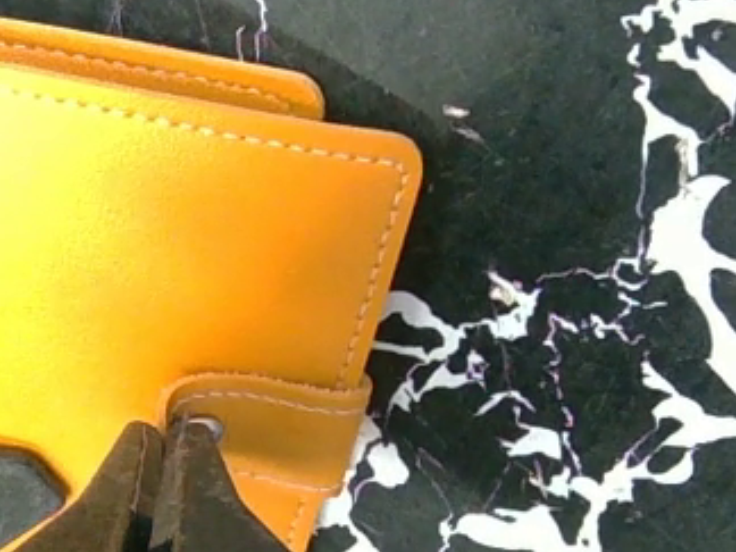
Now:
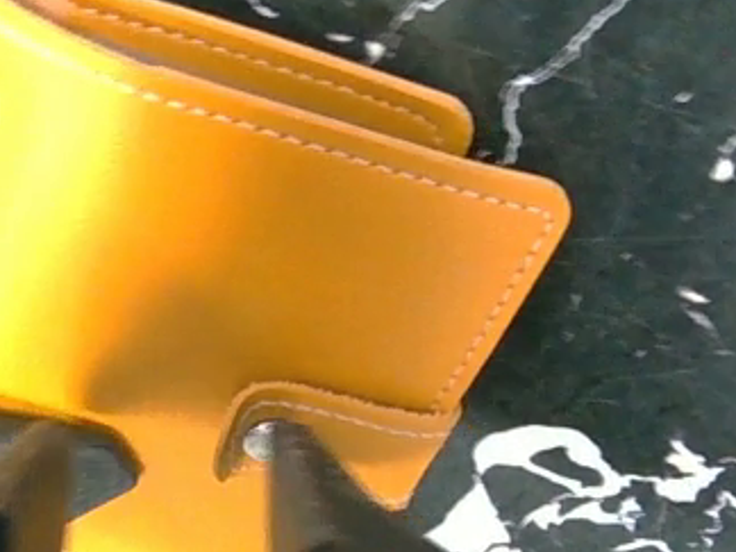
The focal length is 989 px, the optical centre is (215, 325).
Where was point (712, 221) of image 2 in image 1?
[445, 29]
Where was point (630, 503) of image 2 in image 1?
[473, 356]
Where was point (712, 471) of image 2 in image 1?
[532, 295]
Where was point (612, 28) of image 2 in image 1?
out of view
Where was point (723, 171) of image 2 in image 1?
out of view
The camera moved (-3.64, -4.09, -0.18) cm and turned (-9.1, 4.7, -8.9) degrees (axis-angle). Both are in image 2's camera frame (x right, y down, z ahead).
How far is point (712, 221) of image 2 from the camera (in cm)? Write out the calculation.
Same point in image 1: (445, 29)
Lens distortion: small
Without the rotation = (445, 29) rotated by (9.1, -4.7, 8.9) degrees = (429, -109)
Parallax in y = -109 − 221 = -330 px
Pixels from centre = -109 − 325 = -434 px
Depth = (focal length × move down − pixels from centre × move ahead) ÷ parallax = (989 × (-4.09) − (-434) × (-0.18)) ÷ (-330) = (-4045.01 − 78.12) ÷ (-330) = -4123.13 ÷ (-330) = 12.5 cm
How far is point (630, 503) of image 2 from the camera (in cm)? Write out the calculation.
Same point in image 1: (473, 356)
Lens distortion: small
Without the rotation = (473, 356) rotated by (9.1, -4.7, 8.9) degrees = (393, 233)
Parallax in y = 233 − 503 = -270 px
Pixels from centre = 233 − 325 = -92 px
Depth = (focal length × move down − pixels from centre × move ahead) ÷ parallax = (989 × (-4.09) − (-92) × (-0.18)) ÷ (-270) = (-4045.01 − 16.56) ÷ (-270) = -4061.57 ÷ (-270) = 15.0 cm
